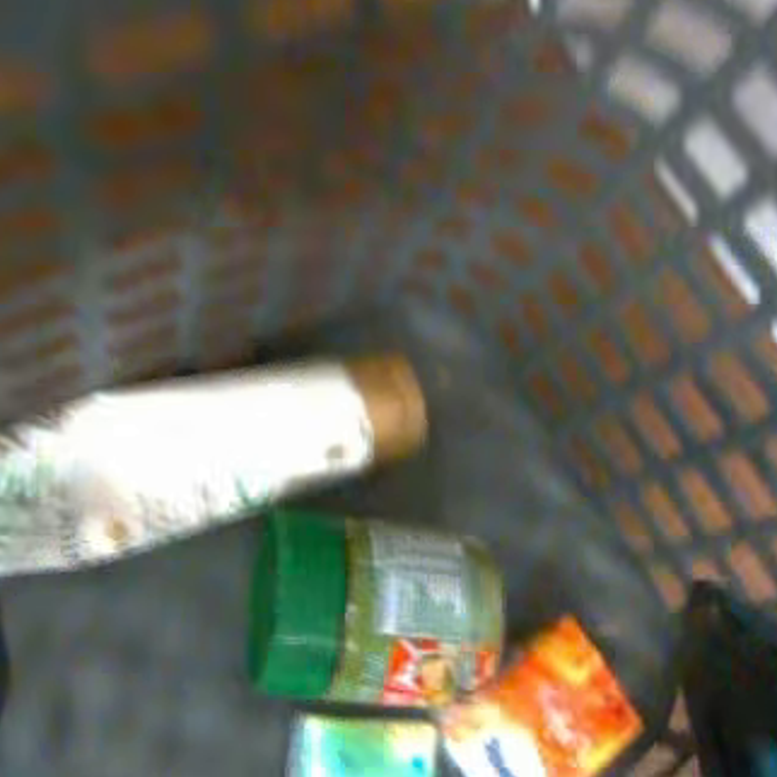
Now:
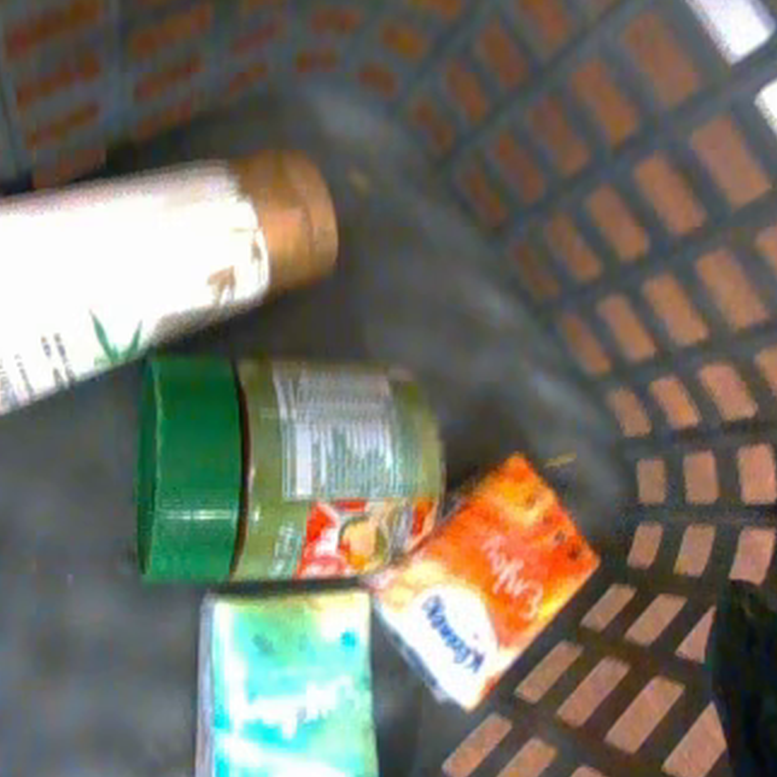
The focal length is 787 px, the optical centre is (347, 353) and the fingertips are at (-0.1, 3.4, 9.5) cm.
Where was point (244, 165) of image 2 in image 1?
[357, 363]
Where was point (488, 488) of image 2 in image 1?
[543, 646]
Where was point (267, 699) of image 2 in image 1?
out of view
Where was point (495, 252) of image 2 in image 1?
[555, 442]
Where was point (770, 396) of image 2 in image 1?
out of view
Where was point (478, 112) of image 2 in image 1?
[542, 332]
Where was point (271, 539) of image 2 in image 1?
[361, 665]
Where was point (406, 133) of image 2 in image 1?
[483, 343]
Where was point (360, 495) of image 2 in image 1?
[435, 637]
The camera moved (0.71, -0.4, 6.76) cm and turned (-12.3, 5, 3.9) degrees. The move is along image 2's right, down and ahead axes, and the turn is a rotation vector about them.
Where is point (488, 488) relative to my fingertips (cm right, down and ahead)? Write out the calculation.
Match in image 1: (543, 646)
Lens distortion: small, but there's too little parallax to triangulate reliably
Depth by eye ≈ 28.2 cm
Right of the camera = (x - centre x) · depth / focal length = (488 - 347) · 28.2 / 787 = 5.1 cm
Down from the camera = (y - centre y) · depth / focal length = (488 - 353) · 28.2 / 787 = 4.8 cm
From the fingertips = (right, down, depth) - fingertips = (5.1, 4.8, 28.2) - (-0.1, 3.4, 9.5) = (5.2, 1.4, 18.7) cm
Between the fingers? no
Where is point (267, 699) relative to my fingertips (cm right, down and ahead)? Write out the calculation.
Match in image 1: out of view, so can't triangulate
Depth by eye ≈ 23.2 cm
Right of the camera = (x - centre x) · depth / focal length = (267 - 347) · 23.2 / 787 = -2.4 cm
Down from the camera = (y - centre y) · depth / focal length = (699 - 353) · 23.2 / 787 = 10.2 cm
From the fingertips = (right, down, depth) - fingertips = (-2.4, 10.2, 23.2) - (-0.1, 3.4, 9.5) = (-2.3, 6.8, 13.7) cm
Between the fingers? no
